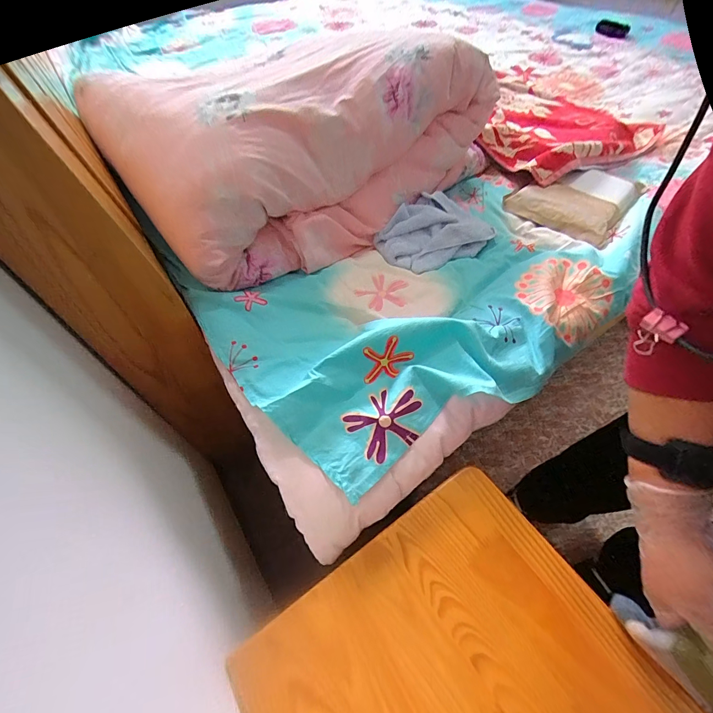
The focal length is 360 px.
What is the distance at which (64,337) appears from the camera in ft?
1.422

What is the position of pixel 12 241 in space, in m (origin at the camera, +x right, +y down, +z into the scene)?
(-0.332, -0.111, 0.345)

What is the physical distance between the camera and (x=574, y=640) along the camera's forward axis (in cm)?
34.7

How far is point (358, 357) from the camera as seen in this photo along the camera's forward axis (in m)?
0.450

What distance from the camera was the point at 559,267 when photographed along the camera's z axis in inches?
22.57

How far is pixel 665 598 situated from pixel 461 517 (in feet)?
0.584

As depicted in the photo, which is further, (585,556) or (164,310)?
(585,556)

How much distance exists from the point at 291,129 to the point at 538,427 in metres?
0.896

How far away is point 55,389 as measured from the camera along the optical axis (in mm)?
466

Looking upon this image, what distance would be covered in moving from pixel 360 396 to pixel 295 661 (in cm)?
27.3

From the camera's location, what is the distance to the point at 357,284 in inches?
23.22

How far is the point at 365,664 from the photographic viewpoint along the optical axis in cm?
34.3

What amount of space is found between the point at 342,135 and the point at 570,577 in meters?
0.661

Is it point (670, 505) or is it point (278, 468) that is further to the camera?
point (278, 468)

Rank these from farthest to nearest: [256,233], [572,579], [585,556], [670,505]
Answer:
[585,556] > [256,233] > [572,579] > [670,505]

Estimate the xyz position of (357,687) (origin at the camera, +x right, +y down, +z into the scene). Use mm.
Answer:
(1, 311, 335)

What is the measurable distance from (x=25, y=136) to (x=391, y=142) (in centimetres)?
48.4

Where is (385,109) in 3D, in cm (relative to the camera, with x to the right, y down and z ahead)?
(4.7, -39.7, 57.5)

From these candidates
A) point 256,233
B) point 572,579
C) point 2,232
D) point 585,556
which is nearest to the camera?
point 2,232

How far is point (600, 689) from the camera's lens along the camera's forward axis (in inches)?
12.84

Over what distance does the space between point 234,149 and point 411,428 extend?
17.16 inches

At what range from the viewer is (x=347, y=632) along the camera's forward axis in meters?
0.356

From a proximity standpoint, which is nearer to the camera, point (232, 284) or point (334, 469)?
point (334, 469)
